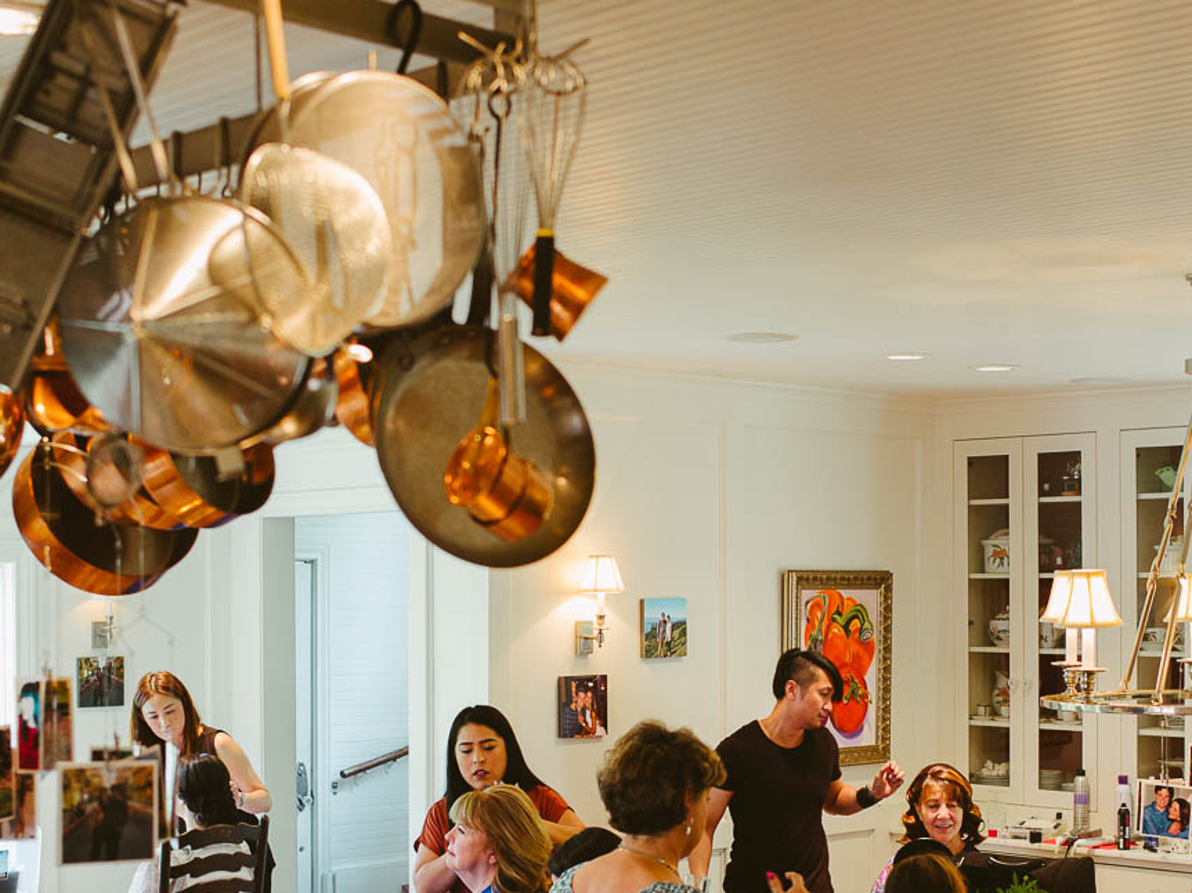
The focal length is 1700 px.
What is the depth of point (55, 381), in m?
2.252
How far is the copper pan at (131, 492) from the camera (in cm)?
225.0
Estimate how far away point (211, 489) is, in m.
2.207
